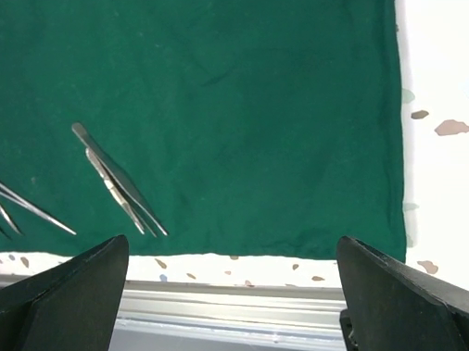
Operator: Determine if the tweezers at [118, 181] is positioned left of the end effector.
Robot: Yes
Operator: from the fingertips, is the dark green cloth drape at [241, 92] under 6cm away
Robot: No
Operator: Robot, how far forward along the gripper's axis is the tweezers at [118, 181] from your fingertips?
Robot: 16.2cm
